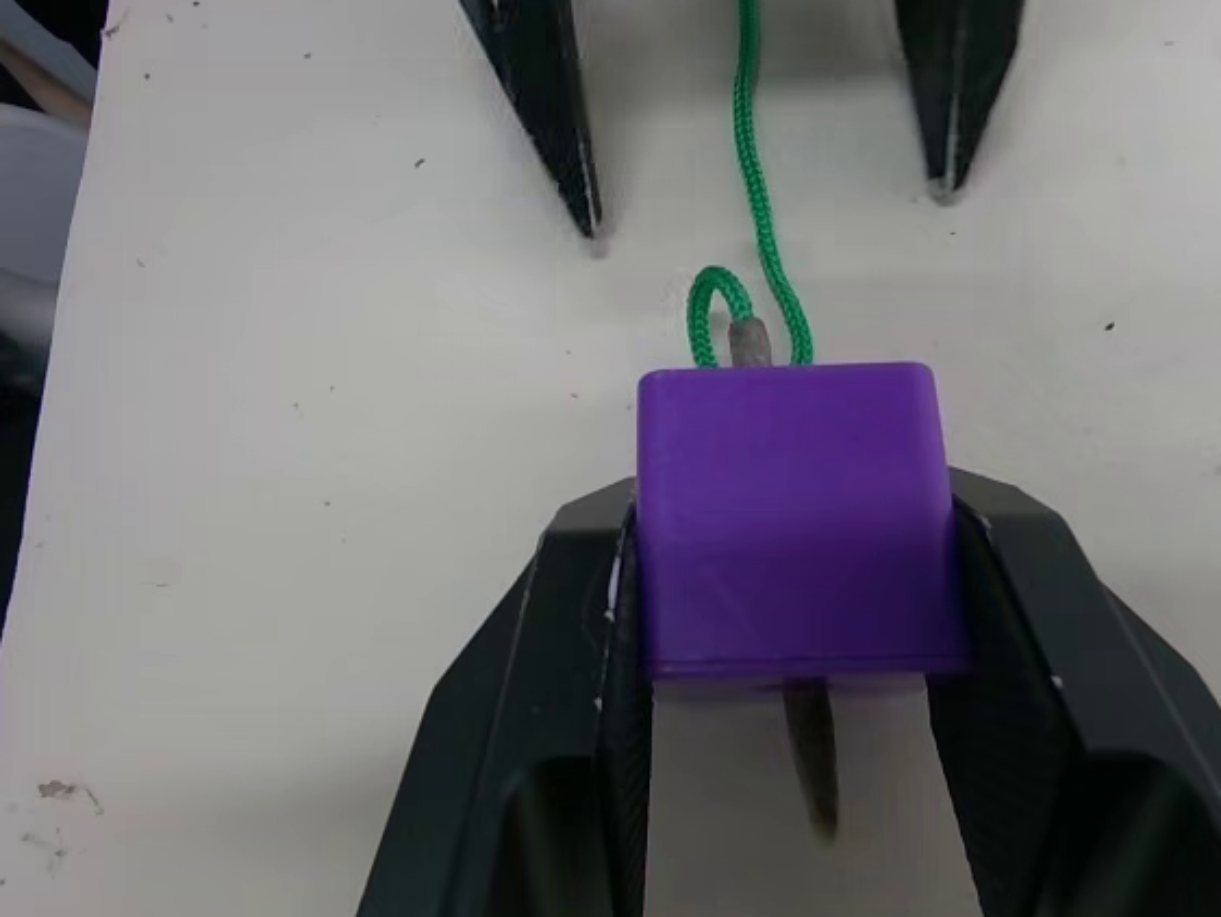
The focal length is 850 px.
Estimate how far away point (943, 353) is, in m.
0.107
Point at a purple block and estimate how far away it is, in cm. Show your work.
Pixel: (794, 485)
Opposite edges: (637, 526), (952, 517)
Apparent span = √((952 - 637)² + (526 - 517)²) = 315 px
True span ≈ 2.9 cm
Depth = focal length × true span / apparent span = 850 × 2.9 / 315 = 7.8 cm
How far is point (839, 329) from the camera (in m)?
0.109
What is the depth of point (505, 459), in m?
0.105
